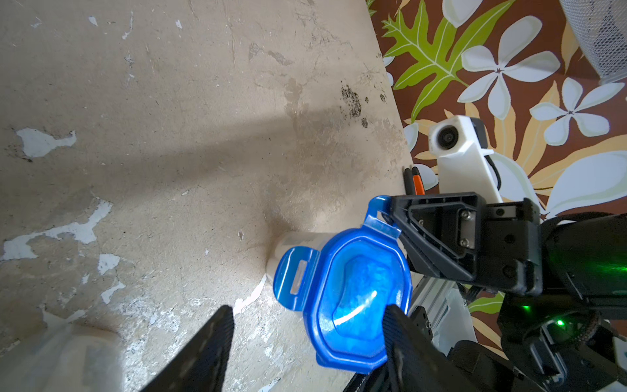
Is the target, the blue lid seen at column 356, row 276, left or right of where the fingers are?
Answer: Should be right.
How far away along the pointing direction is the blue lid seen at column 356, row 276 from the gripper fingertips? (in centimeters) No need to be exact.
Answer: I'd say 5 centimeters.
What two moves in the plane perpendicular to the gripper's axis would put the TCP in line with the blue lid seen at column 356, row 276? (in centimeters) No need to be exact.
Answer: Go 3 centimeters to the right and 3 centimeters down.
